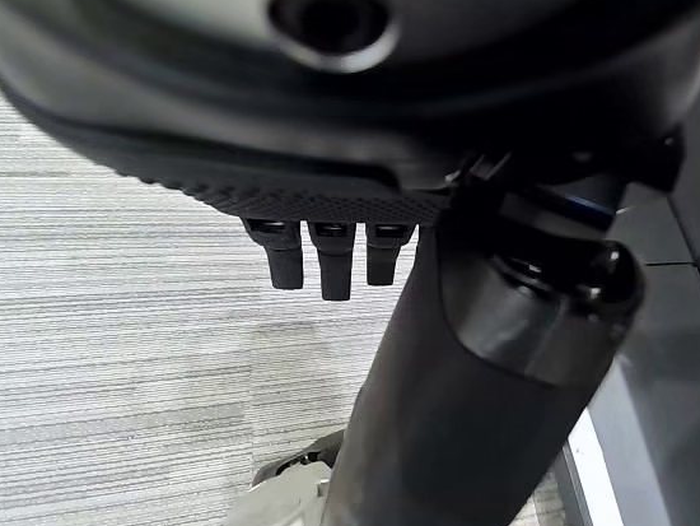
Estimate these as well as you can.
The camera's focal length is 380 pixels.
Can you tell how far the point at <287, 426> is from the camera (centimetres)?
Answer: 61.1 cm
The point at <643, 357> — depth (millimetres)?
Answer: 558 mm
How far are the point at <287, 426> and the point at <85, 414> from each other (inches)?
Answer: 11.4 in
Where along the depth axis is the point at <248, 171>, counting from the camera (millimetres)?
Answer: 75 mm
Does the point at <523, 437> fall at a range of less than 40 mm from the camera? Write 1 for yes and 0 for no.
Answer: 0
